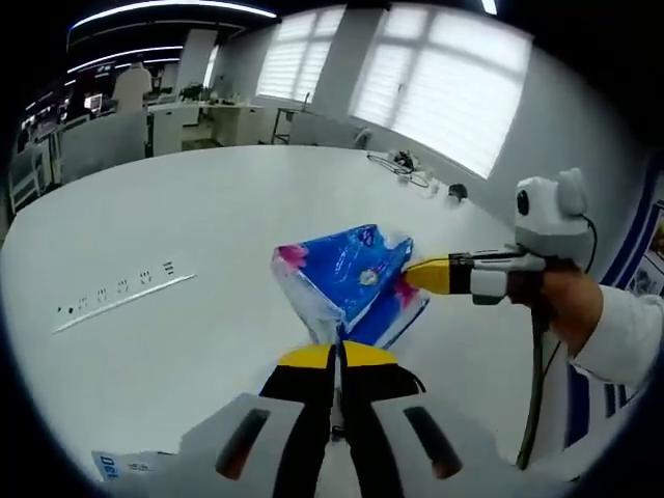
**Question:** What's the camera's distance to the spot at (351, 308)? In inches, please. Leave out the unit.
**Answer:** 5.6

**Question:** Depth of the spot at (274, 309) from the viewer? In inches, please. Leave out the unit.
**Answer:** 10.5

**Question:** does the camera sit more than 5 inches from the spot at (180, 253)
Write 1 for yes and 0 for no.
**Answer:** 1

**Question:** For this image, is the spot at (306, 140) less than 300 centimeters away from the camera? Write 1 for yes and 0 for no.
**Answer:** 1

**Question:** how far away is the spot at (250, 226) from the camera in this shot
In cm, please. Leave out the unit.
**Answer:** 38.4

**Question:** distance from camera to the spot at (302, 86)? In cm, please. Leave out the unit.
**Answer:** 258.8

